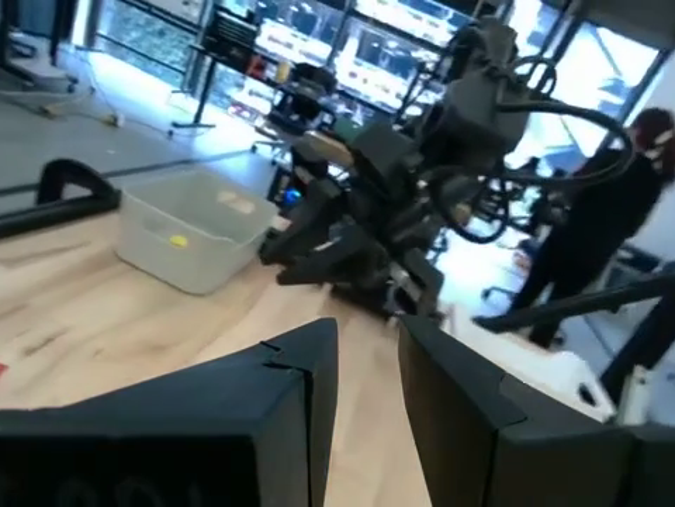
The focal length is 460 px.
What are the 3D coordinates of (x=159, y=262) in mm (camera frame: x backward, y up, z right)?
(-507, -10, -201)

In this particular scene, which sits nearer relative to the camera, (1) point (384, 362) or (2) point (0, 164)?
(1) point (384, 362)

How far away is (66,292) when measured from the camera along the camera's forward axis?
43.2 cm

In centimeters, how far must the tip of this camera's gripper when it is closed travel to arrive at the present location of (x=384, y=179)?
24.2

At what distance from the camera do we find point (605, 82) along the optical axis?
147.10 inches

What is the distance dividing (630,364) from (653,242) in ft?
13.055

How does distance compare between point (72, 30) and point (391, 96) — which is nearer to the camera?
point (391, 96)

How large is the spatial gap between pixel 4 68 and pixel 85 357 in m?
4.181

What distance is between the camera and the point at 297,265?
35.1 centimetres

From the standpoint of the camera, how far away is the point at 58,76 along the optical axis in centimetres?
376.1

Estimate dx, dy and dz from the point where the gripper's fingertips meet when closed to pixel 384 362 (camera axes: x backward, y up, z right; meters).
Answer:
(-0.454, -0.115, 0.051)

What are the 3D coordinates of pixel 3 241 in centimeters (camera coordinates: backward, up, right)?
(-46.1, 1.2, -34.8)

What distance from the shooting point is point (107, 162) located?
298.2cm

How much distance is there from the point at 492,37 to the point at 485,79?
0.691 ft

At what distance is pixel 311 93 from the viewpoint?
358.0 cm

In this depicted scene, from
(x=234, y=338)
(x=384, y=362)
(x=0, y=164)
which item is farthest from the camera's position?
(x=0, y=164)

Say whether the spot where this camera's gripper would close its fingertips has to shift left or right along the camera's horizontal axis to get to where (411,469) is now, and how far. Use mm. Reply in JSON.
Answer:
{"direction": "right", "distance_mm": 60}

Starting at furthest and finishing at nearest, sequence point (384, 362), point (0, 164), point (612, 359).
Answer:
point (0, 164) > point (612, 359) > point (384, 362)

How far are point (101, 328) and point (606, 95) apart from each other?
4.347 metres

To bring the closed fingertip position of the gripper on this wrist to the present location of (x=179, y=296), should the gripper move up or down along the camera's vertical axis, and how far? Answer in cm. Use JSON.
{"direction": "down", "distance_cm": 2.8}

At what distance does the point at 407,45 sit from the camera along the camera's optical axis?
3668 millimetres

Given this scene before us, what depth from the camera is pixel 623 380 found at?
61.5 cm

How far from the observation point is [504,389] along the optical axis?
0.069 metres

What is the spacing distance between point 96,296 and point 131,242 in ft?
0.270

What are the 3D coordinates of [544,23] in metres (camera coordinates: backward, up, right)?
(-3.720, 1.861, 1.676)

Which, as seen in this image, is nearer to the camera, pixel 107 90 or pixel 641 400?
pixel 641 400

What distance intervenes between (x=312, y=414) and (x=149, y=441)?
1.20 inches
